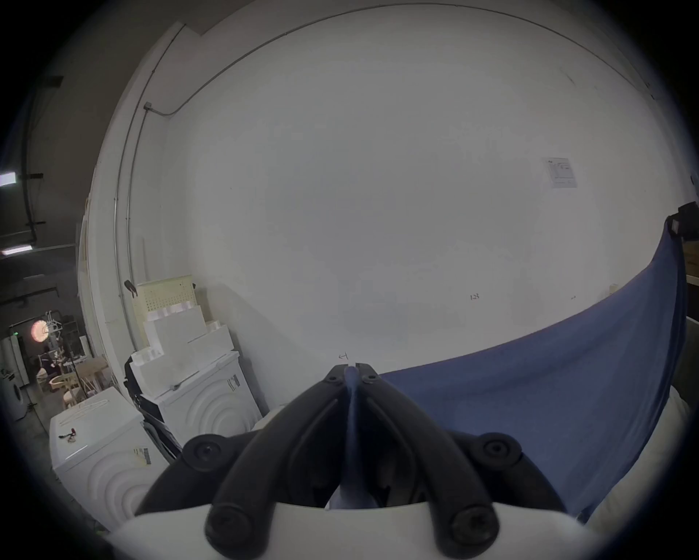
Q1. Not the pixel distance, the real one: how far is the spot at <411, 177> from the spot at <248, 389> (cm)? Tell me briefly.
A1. Just about 139.5 cm.

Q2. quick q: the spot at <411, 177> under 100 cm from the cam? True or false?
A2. True

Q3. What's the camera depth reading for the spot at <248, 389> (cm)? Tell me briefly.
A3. 102.0 cm from the camera.

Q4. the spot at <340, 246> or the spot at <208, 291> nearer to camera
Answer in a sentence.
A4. The spot at <340, 246> is closest.

